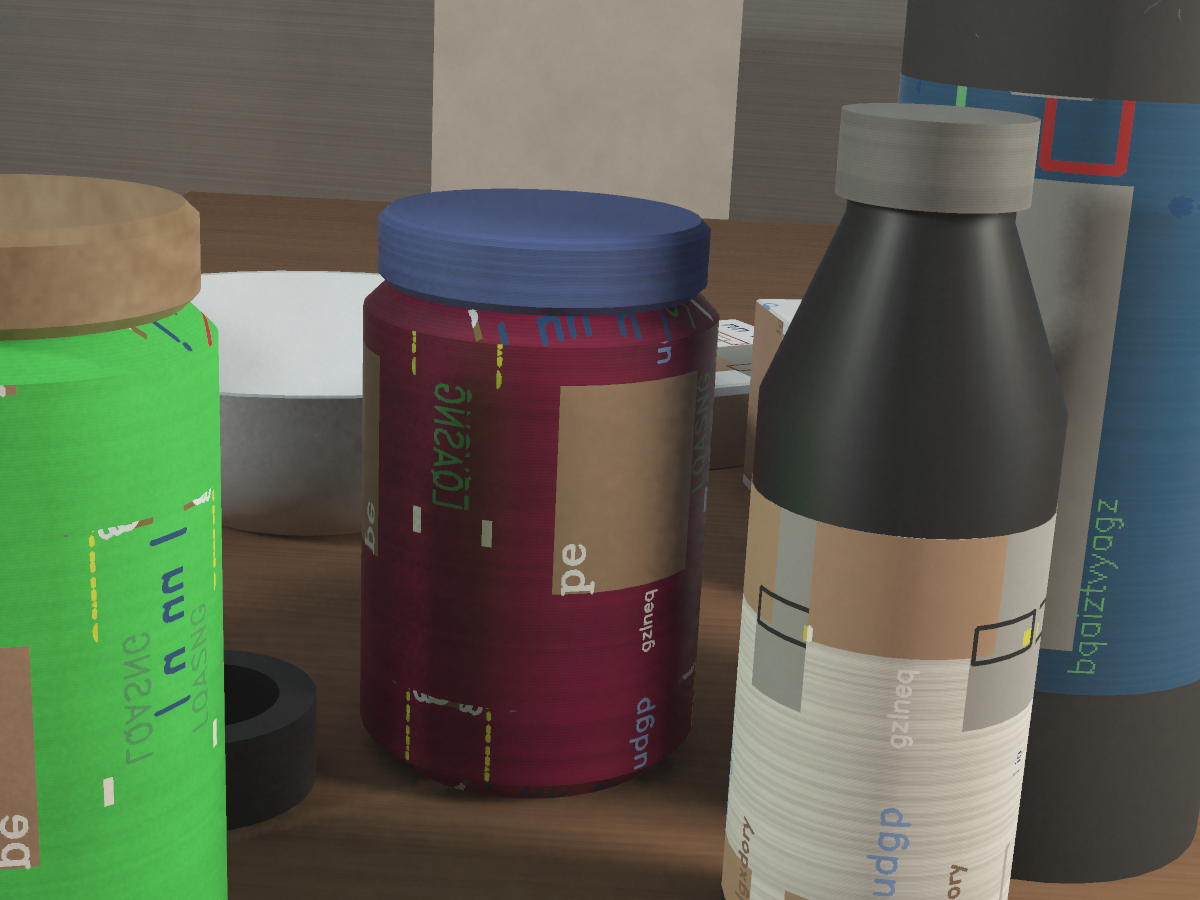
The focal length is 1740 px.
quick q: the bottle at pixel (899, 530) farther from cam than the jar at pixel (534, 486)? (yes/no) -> no
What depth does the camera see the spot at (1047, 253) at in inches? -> 12.1 inches
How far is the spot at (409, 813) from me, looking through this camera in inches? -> 13.9 inches
